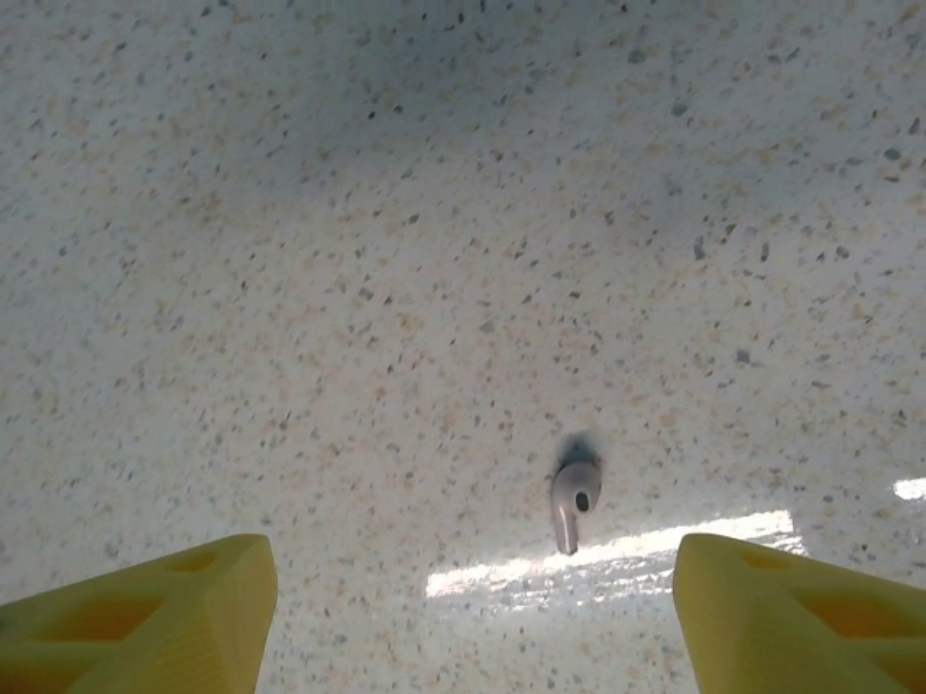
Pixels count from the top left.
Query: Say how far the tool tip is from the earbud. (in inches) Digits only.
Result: 3.0
